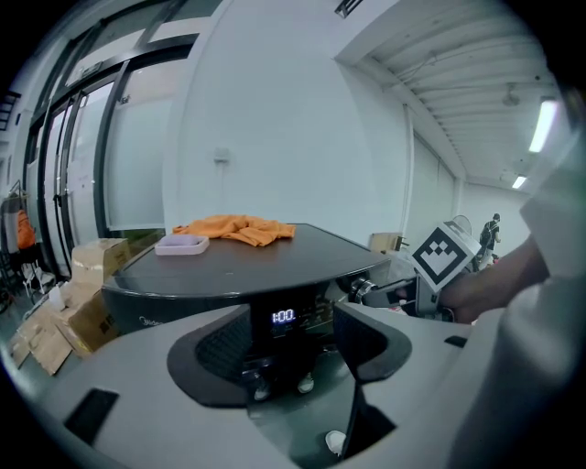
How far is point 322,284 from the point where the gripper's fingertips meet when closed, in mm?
112

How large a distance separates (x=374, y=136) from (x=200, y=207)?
62.89 inches

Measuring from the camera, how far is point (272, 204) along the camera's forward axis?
0.926 meters

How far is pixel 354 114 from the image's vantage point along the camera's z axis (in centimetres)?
92.6

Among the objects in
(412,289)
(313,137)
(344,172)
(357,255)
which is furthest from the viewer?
(344,172)

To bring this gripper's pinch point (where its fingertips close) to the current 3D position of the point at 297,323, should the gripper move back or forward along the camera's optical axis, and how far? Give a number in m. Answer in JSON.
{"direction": "forward", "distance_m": 0.096}

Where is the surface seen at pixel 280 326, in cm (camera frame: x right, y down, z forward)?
(-1.7, 14.3, 19.6)

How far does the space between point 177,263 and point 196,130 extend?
90.8 centimetres

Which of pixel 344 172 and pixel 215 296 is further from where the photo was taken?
pixel 344 172

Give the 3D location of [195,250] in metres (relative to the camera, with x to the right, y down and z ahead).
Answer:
(-0.212, 0.031, 0.269)

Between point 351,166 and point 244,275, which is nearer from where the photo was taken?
point 244,275

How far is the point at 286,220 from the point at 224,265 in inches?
30.32

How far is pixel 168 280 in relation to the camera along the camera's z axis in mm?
170

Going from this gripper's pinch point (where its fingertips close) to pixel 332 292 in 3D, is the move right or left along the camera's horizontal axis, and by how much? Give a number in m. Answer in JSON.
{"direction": "right", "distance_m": 0.063}

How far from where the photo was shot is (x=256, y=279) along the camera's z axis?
20.5cm

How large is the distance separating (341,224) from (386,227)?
676 millimetres

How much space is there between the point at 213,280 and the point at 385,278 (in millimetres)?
368

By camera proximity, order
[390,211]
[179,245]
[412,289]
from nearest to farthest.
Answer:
[412,289]
[179,245]
[390,211]

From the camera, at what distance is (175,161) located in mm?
644

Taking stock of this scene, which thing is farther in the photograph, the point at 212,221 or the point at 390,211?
the point at 390,211

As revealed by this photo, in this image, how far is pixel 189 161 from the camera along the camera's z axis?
67.8cm

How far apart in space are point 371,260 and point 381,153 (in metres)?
1.408

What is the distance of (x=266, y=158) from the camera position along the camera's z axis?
0.834m

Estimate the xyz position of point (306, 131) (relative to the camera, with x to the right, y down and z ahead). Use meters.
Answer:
(0.106, -0.763, 0.860)

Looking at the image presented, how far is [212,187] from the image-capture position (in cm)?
77.3

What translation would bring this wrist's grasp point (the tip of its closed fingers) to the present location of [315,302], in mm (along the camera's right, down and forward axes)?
(31, 55, 102)

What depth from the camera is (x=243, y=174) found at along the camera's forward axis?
815 millimetres
